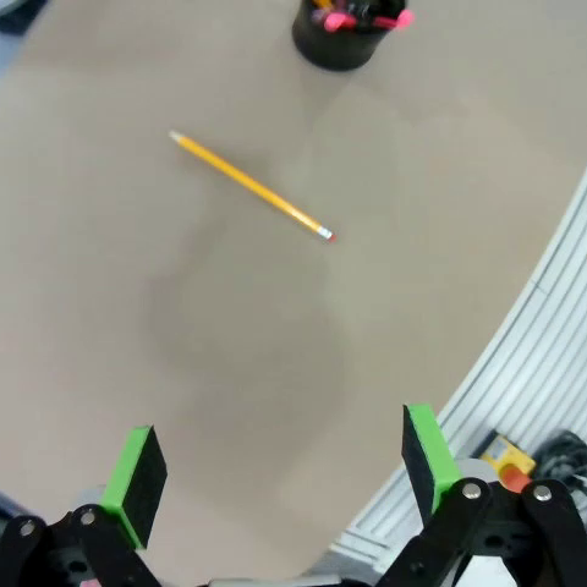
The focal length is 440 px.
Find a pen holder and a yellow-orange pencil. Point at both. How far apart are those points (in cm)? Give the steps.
Pen holder: pixel (347, 49), depth ≈ 32.4 cm
Yellow-orange pencil: pixel (184, 141), depth ≈ 38.8 cm
Gap in the image plane ≈ 15.7 cm
Depth gap = 38.8 - 32.4 = 6.4 cm
Straight-line distance = sqrt(gap in the image plane^2 + depth gap^2) = sqrt(15.7^2 + 6.4^2) = 17.0 cm
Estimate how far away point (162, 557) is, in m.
0.49
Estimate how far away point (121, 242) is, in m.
0.41
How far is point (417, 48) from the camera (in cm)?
38.0
